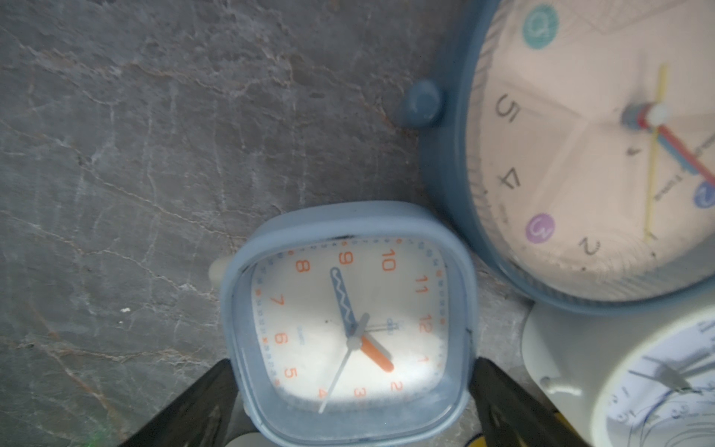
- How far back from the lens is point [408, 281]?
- 8.9 cm.
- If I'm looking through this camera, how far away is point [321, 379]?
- 9.6 cm.
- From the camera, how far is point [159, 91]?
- 10.0 cm.
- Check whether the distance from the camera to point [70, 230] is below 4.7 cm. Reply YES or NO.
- NO.
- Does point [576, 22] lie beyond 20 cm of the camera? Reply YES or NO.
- NO.
